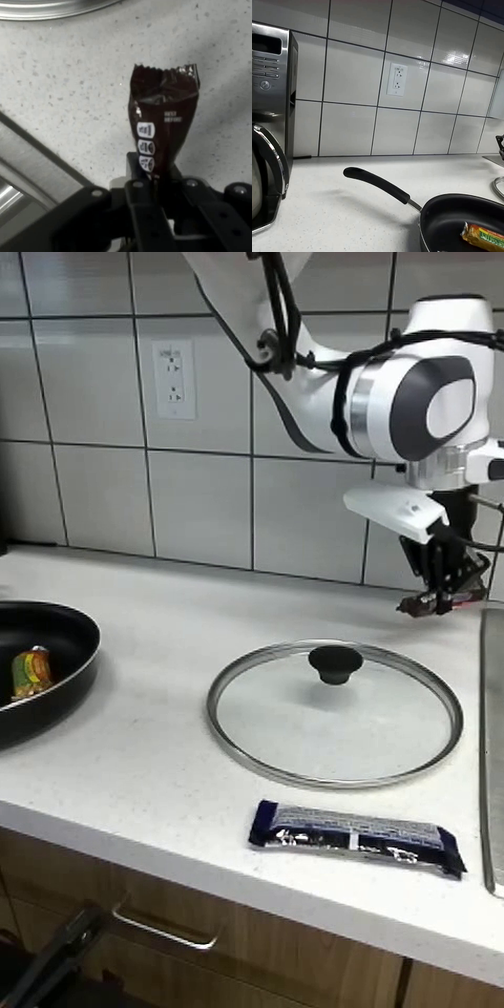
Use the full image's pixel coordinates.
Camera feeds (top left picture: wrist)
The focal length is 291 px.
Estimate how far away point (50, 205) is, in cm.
25.7
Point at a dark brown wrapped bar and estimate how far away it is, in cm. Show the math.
Pixel: (163, 105)
Opposite edges: (164, 69), (164, 178)
Size in pixels = 178 - 69 = 109 px
Actual size ≈ 5.0 cm
Distance from the camera = focal length * actual size / size in pixels = 291 * 5.0 / 109 = 13.3 cm
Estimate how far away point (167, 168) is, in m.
0.14
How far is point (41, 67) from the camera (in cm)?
18.9
